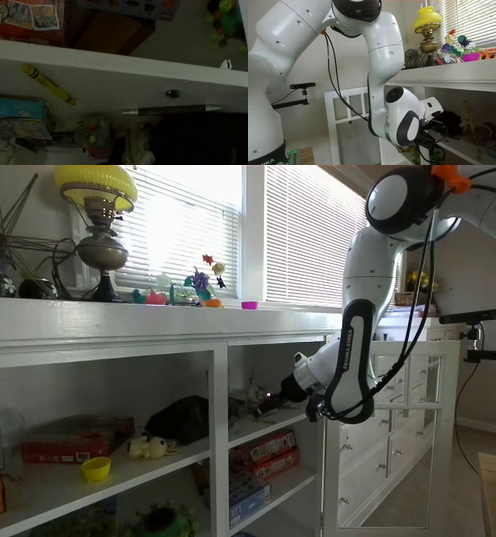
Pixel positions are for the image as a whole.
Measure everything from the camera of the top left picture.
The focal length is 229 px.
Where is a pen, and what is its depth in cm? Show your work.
Pixel: (173, 110)
Edge pixels: (122, 113), (223, 107)
Span in the image = √((223 − 122)² + (113 − 107)²) = 101 px
Physical span ≈ 13.5 cm
Depth = focal length × physical span ÷ span in the image = 229 × 13.5 ÷ 101 = 30.6 cm
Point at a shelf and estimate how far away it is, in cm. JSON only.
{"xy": [119, 85], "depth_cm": 25.4}
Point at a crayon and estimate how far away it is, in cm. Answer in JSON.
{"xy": [49, 84], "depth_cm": 23.7}
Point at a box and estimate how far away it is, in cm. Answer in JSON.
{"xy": [6, 107], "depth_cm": 25.7}
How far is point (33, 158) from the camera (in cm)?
54.9
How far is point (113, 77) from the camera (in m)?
0.236
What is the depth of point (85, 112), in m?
0.326
